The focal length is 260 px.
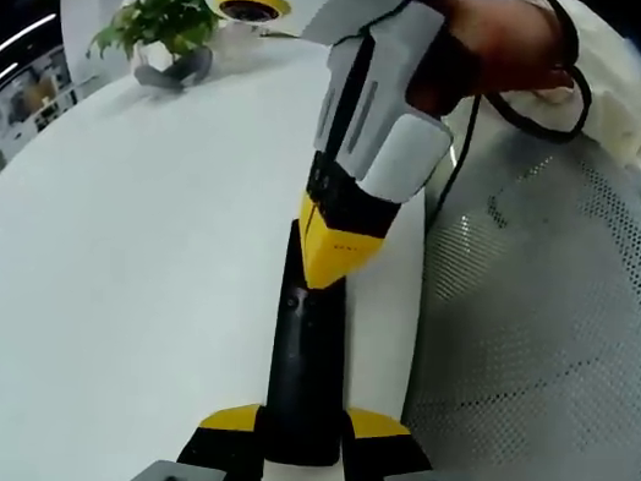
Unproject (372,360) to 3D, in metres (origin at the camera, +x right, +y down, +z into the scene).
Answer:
(0.032, 0.070, 0.140)

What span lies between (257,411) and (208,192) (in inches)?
7.37

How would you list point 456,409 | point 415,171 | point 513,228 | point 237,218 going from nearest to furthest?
point 415,171 → point 456,409 → point 513,228 → point 237,218

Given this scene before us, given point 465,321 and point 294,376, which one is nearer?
point 294,376

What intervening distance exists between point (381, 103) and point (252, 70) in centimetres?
59.2

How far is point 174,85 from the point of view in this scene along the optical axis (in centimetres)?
37.1

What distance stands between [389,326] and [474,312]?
6.3 cm

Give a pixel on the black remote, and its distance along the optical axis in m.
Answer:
(303,369), 0.124 m

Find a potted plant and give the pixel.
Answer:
(163, 28)

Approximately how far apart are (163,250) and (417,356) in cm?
20.0

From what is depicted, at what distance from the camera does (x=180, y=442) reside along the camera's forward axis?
0.306 ft

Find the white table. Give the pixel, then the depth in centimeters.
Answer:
(110,271), 15.3 centimeters

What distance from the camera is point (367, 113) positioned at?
83 mm

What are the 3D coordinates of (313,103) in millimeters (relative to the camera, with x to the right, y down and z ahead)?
(-8, -216, 365)

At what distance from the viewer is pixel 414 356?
15.1 cm

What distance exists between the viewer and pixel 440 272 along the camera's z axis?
18.8cm

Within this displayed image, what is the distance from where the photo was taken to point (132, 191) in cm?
21.1

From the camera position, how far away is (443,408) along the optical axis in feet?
0.404

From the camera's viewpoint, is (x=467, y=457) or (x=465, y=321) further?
(x=465, y=321)

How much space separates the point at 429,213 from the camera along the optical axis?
23.1cm
